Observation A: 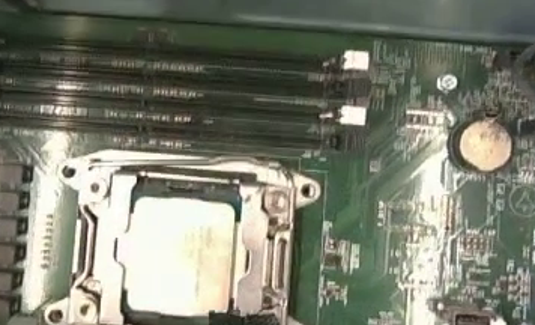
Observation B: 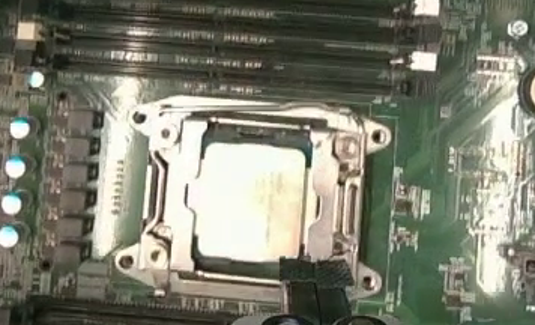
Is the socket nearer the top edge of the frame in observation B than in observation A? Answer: Yes
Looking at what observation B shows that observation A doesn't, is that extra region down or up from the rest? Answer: Down
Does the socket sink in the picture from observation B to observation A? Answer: Yes
